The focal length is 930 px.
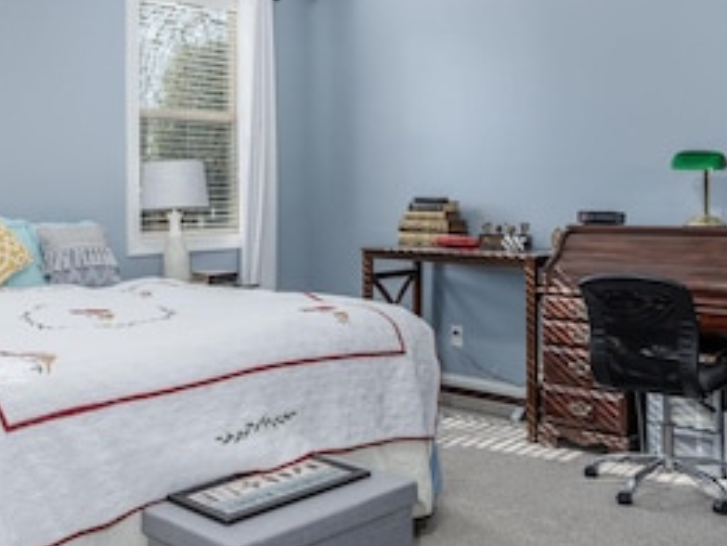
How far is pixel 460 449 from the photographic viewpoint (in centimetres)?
438

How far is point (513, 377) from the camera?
17.3 ft

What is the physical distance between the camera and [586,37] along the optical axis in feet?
15.9

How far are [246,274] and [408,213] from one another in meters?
1.01

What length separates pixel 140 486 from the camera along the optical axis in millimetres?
2343

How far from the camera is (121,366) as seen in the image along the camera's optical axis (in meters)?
2.34

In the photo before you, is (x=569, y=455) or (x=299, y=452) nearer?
(x=299, y=452)

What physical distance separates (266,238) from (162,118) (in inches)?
37.7

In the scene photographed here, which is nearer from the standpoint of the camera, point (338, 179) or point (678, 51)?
point (678, 51)

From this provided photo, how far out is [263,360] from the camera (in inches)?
107

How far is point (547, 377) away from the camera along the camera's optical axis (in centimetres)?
450

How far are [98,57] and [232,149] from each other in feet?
3.69

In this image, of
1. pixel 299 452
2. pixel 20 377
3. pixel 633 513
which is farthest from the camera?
pixel 633 513

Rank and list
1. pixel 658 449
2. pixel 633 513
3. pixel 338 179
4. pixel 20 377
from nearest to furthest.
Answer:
pixel 20 377, pixel 633 513, pixel 658 449, pixel 338 179

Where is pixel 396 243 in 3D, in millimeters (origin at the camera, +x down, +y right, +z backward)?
(-184, 182, -5636)

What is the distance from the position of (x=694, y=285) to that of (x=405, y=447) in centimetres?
161

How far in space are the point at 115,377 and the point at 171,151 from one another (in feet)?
10.2

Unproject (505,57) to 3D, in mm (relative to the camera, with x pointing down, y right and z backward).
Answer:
(-1192, 764, -5149)

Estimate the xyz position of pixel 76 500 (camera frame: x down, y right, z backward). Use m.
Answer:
(0.54, -0.68, -2.19)

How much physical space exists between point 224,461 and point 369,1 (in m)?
3.85

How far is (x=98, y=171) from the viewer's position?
4750 millimetres

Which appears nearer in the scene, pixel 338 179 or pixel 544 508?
pixel 544 508

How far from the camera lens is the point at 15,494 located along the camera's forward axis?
2062mm
